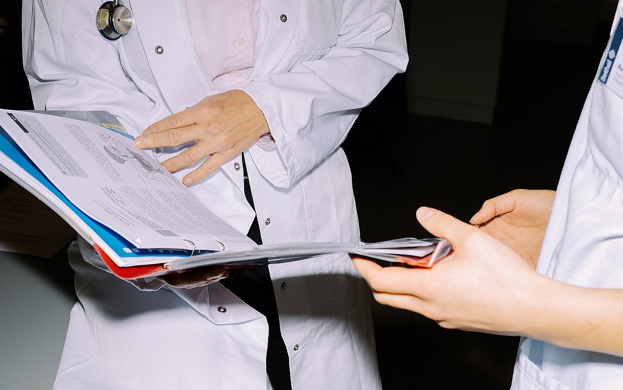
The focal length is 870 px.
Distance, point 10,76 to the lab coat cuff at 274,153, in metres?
From point 10,76 to the lab coat cuff at 274,153 it is 0.64 metres.
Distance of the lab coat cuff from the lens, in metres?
The estimated depth of the lab coat cuff from the camera is 1.17 metres.
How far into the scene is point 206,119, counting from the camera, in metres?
The estimated depth of point 206,119 from the camera is 1.08 metres.
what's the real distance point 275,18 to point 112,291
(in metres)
The distance of point 275,18 from point 112,291 is about 0.42 metres.
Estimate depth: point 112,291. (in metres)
From the lens, point 112,291 is about 1.14 metres away.
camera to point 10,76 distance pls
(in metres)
Measured from the camera, point 10,76 is 1.56 metres away.
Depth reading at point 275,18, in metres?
From where the picture was taken, point 275,18 is about 1.17 metres away.
